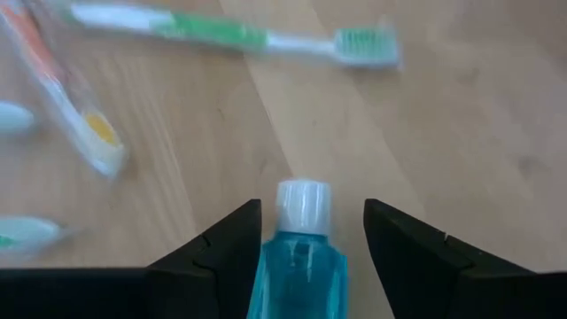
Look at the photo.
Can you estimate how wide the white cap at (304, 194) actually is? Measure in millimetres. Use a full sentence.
Edge to edge, the white cap at (304, 194) spans 20 millimeters.
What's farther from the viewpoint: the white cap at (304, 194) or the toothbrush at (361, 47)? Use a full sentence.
Comparing the toothbrush at (361, 47) and the white cap at (304, 194), the more distant object is the toothbrush.
